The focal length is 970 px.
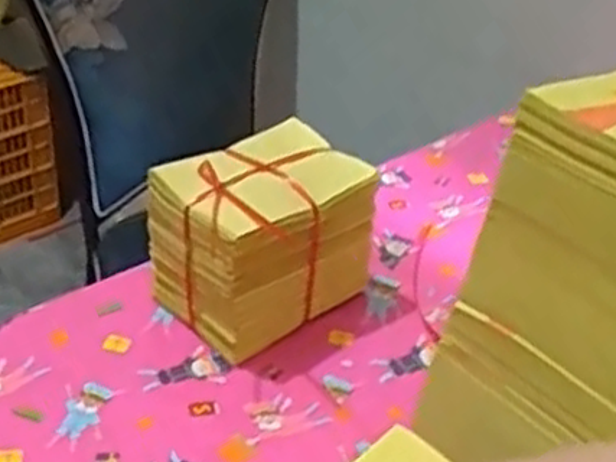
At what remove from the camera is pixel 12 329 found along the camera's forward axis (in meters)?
0.801

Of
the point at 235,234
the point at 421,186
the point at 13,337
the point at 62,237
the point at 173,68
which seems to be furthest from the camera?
the point at 62,237

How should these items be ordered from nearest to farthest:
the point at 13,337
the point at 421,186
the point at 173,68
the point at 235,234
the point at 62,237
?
the point at 235,234 → the point at 13,337 → the point at 421,186 → the point at 173,68 → the point at 62,237

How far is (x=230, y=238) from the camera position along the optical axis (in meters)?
0.725

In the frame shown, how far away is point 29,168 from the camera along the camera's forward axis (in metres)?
2.024

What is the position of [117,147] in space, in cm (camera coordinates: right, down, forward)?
(-29.2, -12.7, 147.6)

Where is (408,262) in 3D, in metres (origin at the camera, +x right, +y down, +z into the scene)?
(0.095, 0.029, 0.928)

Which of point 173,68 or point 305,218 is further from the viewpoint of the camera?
point 173,68

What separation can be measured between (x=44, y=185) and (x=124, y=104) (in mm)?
699

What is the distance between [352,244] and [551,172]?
335 millimetres

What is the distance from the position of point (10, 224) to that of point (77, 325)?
1330mm

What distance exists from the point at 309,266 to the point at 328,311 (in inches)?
2.69

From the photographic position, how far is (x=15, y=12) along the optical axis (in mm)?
2000

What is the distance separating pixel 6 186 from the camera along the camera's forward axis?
2.018 metres

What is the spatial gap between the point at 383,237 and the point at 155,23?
60.1 centimetres

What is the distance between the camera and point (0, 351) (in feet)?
2.578

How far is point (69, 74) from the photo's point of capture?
1.357m

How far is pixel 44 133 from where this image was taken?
1.991m

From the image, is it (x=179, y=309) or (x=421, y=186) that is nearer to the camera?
(x=179, y=309)

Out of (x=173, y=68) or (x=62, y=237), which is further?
(x=62, y=237)

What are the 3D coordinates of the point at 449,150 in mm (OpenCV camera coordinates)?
(152, -87, 1064)

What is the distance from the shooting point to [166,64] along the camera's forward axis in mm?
1426

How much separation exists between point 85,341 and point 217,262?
6.05 inches
